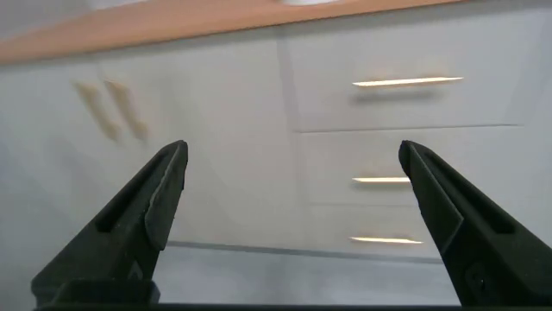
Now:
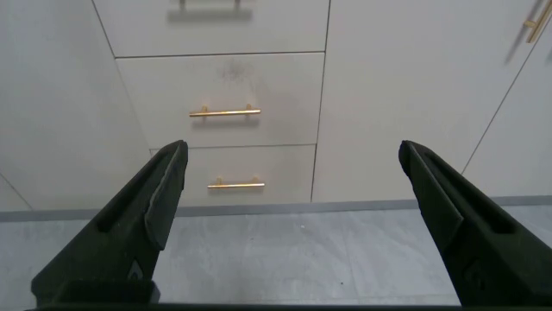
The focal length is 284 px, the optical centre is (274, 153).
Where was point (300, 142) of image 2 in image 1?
hidden
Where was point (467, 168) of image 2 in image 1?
out of view
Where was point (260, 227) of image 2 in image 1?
[400, 280]
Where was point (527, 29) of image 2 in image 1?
out of view
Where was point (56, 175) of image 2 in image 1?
[218, 219]
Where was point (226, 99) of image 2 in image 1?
[392, 168]
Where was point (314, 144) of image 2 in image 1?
hidden
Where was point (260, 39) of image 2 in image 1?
[442, 119]
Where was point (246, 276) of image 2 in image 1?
out of view
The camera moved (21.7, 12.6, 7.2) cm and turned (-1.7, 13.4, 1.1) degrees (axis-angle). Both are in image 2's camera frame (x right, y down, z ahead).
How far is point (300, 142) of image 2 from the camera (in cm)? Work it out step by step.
Same point in image 1: hidden, so can't triangulate
Depth ~ 70.4 cm
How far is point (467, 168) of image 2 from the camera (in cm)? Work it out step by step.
Same point in image 1: out of view, so can't triangulate
Depth ~ 80.8 cm
